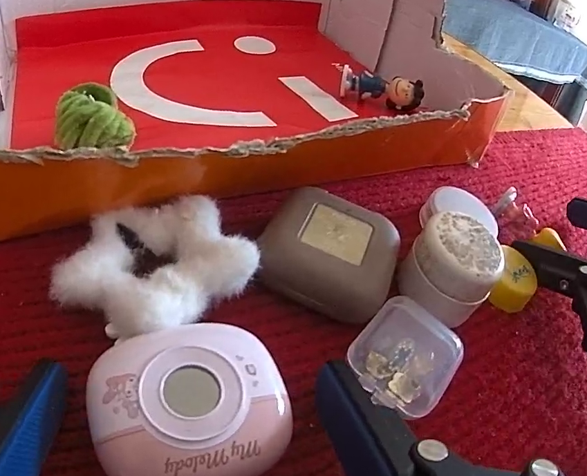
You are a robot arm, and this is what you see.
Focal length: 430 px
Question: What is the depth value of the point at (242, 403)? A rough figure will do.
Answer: 4 inches

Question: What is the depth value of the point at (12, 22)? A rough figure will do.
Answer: 9 inches

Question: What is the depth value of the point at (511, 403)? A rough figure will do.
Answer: 5 inches

